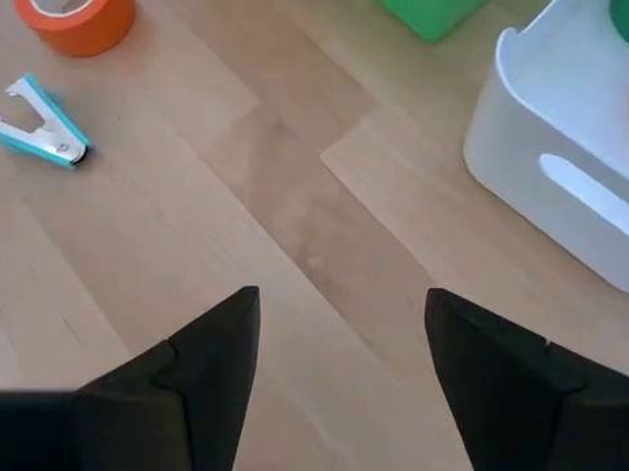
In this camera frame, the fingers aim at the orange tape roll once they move up.
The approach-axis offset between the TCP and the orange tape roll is 17.3 centimeters.
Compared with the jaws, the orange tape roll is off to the left.
